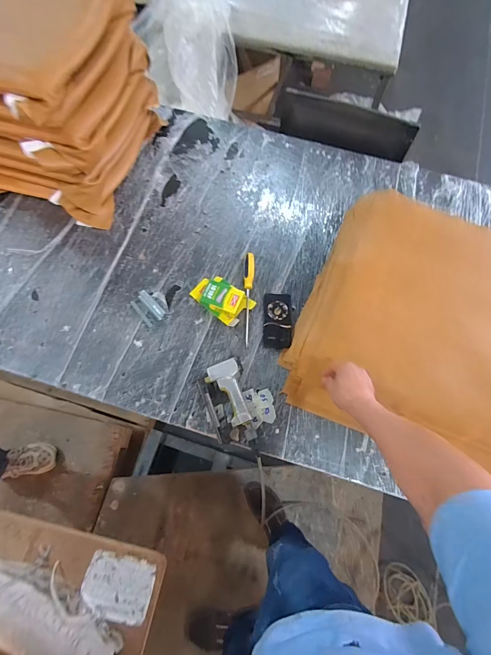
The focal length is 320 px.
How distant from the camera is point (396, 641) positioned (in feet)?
1.336

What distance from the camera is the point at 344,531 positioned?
118.4 cm

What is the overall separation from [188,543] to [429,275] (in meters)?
1.210

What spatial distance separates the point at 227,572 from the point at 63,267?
117.1 centimetres

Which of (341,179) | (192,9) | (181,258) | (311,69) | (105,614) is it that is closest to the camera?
(105,614)

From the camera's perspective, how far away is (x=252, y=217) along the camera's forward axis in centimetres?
104.7

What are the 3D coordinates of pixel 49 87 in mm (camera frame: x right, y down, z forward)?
(-420, -513, 692)

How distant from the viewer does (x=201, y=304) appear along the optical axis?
942 mm

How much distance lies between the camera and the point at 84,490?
1.249 metres

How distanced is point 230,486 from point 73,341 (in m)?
0.772

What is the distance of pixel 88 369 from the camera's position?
0.881 m

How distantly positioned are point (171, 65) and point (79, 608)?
1.978 meters

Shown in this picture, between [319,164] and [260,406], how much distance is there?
85.4 cm

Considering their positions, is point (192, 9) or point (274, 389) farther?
point (192, 9)

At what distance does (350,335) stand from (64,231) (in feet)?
2.994

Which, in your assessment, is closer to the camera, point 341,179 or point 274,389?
point 274,389

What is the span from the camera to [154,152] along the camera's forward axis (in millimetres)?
1121

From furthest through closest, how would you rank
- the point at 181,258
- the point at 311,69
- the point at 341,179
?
1. the point at 311,69
2. the point at 341,179
3. the point at 181,258

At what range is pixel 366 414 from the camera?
535 mm

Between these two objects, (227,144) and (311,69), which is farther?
(311,69)

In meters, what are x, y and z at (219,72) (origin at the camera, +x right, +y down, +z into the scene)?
(-0.127, -1.225, 1.552)

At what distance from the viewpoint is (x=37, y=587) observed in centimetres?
46.4

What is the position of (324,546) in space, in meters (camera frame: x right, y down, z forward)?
(0.286, 0.788, 1.165)
